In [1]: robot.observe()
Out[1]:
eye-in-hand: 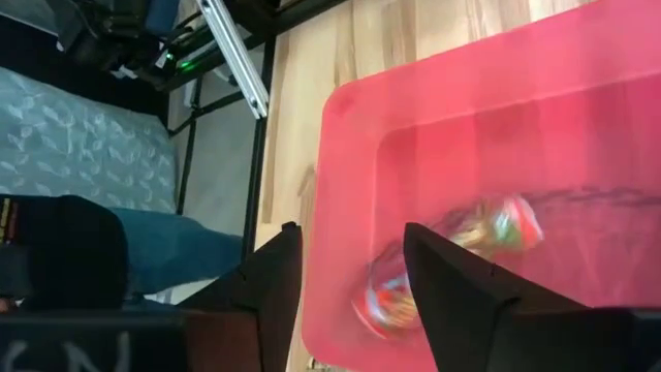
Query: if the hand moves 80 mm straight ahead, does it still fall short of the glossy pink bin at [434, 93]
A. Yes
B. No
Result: A.
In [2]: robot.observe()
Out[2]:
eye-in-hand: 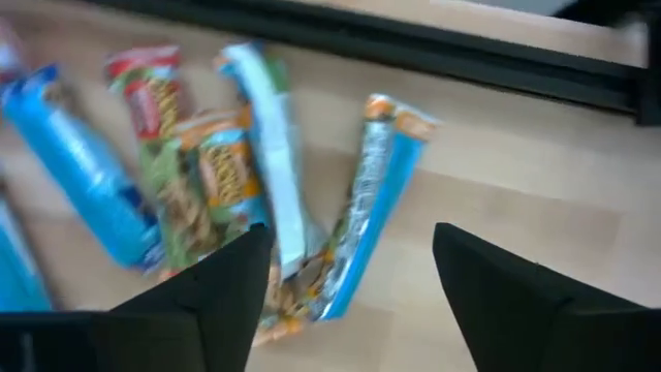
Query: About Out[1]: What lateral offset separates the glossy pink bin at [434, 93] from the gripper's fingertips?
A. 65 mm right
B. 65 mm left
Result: A.
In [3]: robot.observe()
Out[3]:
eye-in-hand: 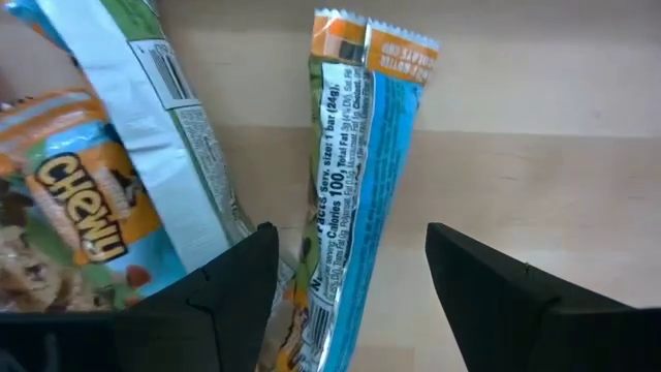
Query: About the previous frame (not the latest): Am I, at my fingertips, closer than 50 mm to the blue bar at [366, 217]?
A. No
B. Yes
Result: A.
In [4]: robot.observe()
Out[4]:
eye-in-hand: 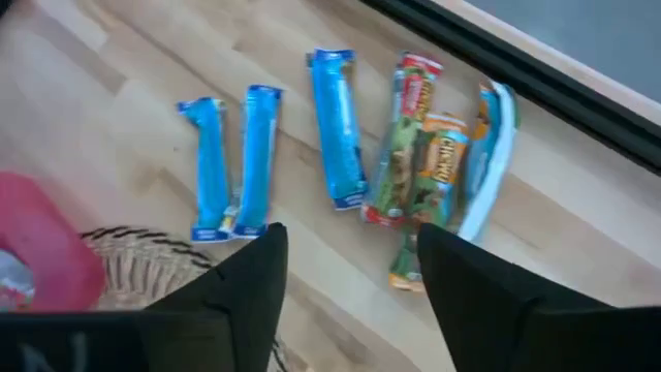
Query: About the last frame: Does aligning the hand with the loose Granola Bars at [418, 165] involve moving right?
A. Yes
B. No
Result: A.
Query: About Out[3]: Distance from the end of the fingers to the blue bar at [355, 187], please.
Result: 21 mm
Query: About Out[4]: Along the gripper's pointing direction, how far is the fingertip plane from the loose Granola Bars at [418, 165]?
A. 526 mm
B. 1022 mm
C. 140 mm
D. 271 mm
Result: C.
